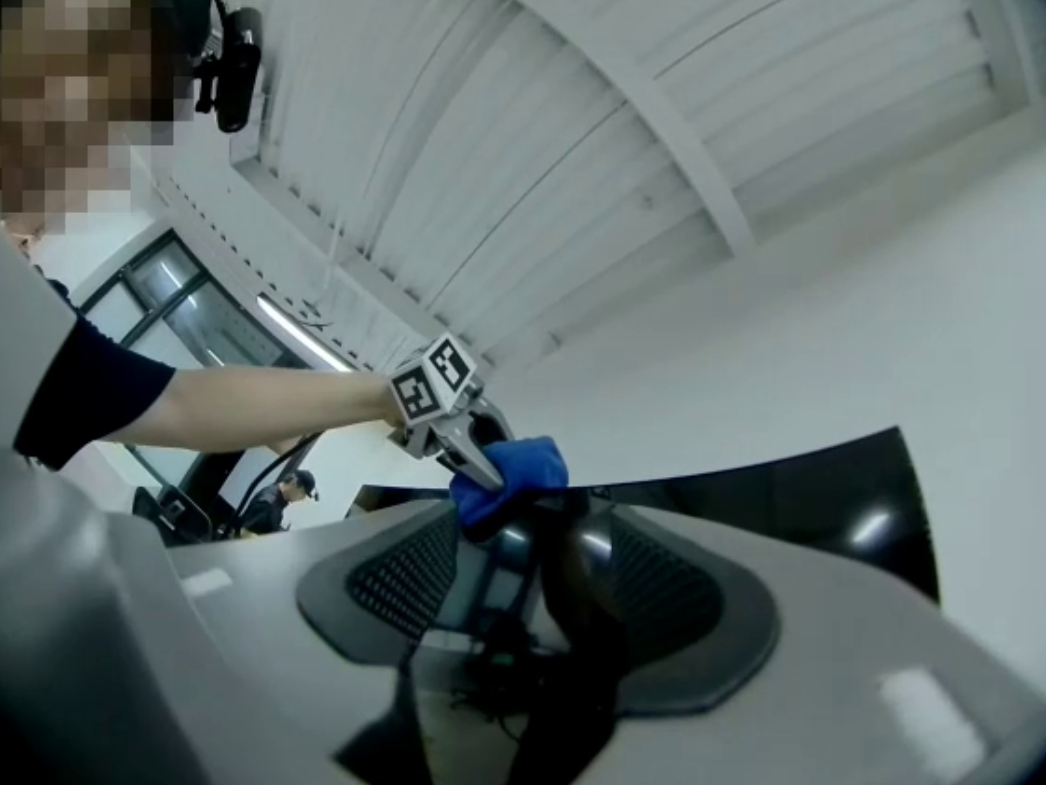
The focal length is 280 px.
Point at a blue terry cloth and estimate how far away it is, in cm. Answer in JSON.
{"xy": [530, 463], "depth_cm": 31.9}
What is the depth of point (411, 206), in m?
1.35
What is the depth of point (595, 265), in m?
1.34
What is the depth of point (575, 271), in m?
1.40
